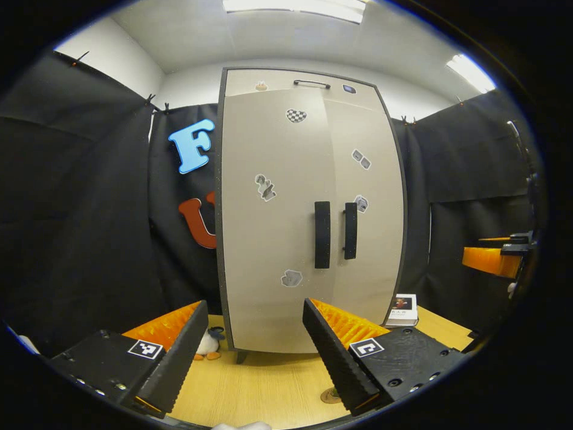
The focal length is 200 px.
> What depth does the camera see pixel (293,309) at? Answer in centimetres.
42.2 centimetres
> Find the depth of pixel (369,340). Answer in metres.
0.071 metres
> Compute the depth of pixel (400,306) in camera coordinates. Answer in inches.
23.9 inches
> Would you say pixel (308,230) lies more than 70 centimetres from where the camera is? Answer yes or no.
No
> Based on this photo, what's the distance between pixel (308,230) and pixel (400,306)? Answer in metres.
0.603 metres
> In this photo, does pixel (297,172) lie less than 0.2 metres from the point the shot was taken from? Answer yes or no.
No
